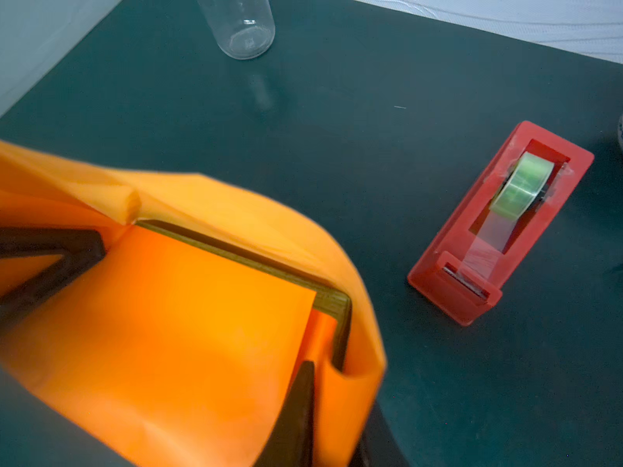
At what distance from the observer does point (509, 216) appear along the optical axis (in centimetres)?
18.4

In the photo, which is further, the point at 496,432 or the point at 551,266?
the point at 551,266

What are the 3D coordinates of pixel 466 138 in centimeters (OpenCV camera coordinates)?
(17.4, -10.0, 27.9)

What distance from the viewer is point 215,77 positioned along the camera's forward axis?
371 mm

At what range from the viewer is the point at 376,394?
21.6 cm

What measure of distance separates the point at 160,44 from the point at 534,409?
615 millimetres

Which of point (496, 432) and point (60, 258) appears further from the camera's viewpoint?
point (496, 432)

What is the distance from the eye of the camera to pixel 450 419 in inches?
7.96

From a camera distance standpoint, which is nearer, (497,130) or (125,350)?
(125,350)

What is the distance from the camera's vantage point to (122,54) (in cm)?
41.8

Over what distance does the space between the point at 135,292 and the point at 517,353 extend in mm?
273

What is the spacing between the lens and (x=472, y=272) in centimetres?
17.3

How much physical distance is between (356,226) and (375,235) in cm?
2.2

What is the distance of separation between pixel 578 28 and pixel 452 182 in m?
0.266

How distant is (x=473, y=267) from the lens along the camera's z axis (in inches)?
6.91

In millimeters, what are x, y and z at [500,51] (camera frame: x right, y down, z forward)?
(242, -218, 312)

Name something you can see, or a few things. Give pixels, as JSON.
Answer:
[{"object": "box", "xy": [330, 301]}]

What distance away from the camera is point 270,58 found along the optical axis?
368 mm
